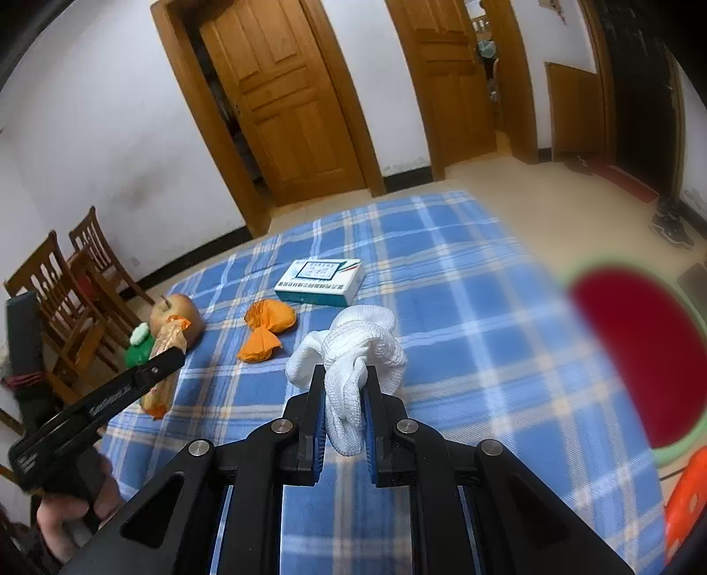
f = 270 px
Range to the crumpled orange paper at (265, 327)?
256 mm
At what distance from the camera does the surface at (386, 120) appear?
1412 mm
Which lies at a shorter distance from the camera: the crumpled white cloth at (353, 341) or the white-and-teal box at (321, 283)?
the crumpled white cloth
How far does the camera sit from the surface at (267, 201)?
2201 mm
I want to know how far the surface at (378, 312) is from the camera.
146 mm
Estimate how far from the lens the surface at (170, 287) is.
1830 mm
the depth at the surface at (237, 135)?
1889 mm
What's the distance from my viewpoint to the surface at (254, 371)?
238 mm
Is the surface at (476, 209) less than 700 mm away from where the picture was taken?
yes
